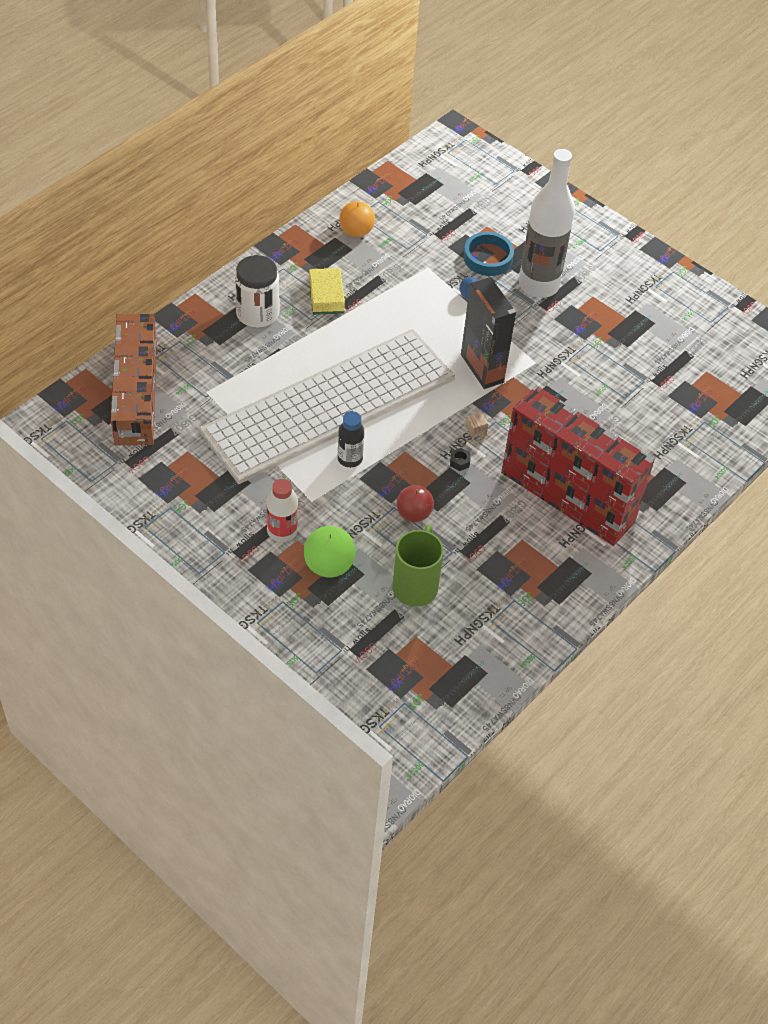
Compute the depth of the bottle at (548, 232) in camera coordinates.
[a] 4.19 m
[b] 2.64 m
[b] 2.64 m
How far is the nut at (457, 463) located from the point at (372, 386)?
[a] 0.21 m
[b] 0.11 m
[a] 0.21 m
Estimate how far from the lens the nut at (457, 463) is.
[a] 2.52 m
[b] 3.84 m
[a] 2.52 m
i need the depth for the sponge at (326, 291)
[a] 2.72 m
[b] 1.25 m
[a] 2.72 m
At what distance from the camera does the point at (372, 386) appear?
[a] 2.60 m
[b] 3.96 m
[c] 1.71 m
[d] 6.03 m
[a] 2.60 m
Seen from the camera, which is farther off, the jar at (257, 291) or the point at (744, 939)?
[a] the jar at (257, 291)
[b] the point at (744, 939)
[b] the point at (744, 939)
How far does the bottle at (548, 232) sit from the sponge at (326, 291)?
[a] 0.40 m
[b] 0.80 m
[a] 0.40 m
